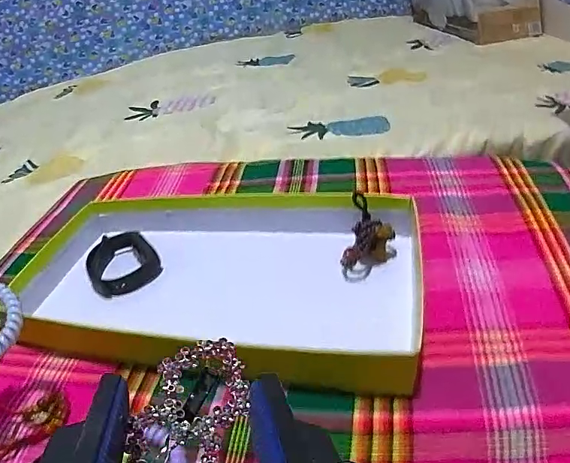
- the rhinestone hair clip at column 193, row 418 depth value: 11.2 centimetres.
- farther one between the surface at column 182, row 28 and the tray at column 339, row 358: The surface at column 182, row 28.
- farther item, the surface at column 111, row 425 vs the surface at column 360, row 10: The surface at column 360, row 10.
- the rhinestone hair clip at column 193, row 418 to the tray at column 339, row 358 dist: 11.8 centimetres.
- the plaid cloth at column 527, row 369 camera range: 22.8 centimetres.
